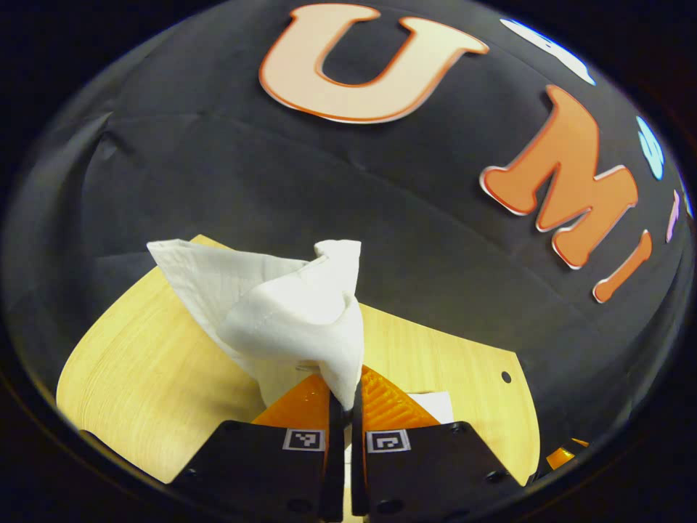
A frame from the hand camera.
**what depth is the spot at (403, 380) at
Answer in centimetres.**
About 42.5 cm.

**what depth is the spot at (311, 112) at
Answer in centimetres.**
About 28.2 cm.

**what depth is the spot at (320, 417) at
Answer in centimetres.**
About 7.7 cm.

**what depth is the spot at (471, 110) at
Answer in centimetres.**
About 23.3 cm.

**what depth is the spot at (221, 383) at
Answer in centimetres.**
About 28.8 cm.

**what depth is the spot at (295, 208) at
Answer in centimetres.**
About 39.4 cm.

